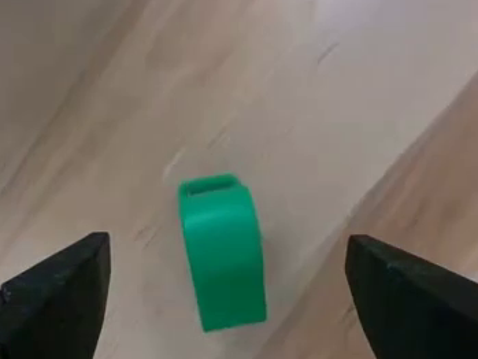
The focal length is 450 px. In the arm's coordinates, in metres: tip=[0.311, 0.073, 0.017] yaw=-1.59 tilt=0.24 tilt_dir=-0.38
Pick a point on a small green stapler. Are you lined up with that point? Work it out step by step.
Small green stapler: pixel (223, 252)
Where the gripper would land: (230, 262)
Gap right in the image ≈ -0.003 m
Gap up in the image ≈ 0.004 m
Image right, in the arm's axes = (cos(yaw), sin(yaw)) = (cos(-1.59), sin(-1.59)) = (-0.019, -1.000)
Image up, in the arm's axes = (-sin(yaw), cos(yaw)) = (1.000, -0.019)
Move = gap right × image right + gap up × image up = -0.003 × (-0.019, -1.000) + 0.004 × (1.000, -0.019) = (0.004, 0.003) m
New position = tip + move = (0.311, 0.073) + (0.004, 0.003) = (0.315, 0.076) m
Distance to move = √(0.004² + 0.003²) = 0.005 m
Lined up (within 0.02 m)? 0.005 < 0.02, so yes
